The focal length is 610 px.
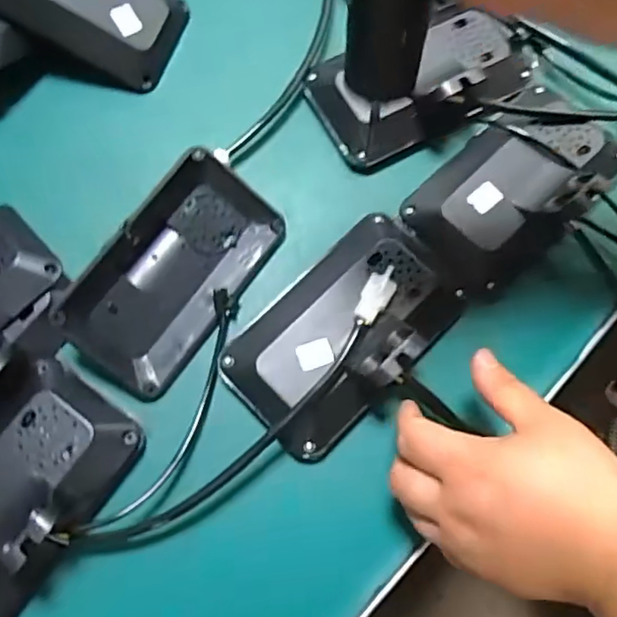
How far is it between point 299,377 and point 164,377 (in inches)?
3.60

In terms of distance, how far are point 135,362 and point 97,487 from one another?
0.266 ft

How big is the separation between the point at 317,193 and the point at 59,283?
0.20 meters

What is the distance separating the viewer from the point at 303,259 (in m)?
0.44

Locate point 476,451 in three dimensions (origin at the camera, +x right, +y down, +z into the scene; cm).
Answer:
(8.5, 7.2, 31.5)

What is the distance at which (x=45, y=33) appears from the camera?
43.4 cm

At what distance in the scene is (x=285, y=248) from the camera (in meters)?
0.44

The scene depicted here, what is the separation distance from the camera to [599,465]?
11.76 inches

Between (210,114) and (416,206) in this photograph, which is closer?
(416,206)

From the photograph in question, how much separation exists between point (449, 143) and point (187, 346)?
245 mm

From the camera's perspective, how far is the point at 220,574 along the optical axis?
0.39 meters

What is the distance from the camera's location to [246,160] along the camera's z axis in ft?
1.50

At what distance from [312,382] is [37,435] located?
17.1 cm

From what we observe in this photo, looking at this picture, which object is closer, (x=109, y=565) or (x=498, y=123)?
(x=109, y=565)

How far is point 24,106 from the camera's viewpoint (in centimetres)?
45.2

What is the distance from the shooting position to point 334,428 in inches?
15.30

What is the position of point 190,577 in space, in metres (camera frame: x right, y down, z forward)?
(-0.076, 0.173, 0.395)

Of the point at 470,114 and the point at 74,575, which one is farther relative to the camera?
the point at 470,114

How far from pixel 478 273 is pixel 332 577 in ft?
0.71

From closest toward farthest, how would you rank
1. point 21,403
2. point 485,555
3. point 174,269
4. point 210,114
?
point 485,555 < point 21,403 < point 174,269 < point 210,114

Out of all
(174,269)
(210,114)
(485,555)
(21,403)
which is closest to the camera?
(485,555)

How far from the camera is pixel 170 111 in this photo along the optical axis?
469 millimetres

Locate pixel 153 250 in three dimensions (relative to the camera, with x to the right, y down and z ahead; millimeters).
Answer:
(-106, -40, 412)
